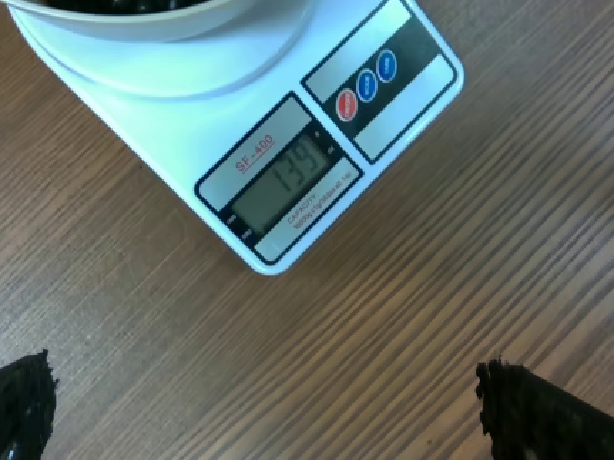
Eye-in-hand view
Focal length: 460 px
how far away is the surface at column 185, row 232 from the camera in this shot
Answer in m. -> 0.237 m
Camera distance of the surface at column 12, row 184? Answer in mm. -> 219 mm
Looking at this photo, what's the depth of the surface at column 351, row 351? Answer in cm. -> 25.8 cm
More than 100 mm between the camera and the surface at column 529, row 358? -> Yes
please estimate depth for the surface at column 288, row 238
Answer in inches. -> 9.1 in
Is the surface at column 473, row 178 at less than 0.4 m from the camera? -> Yes
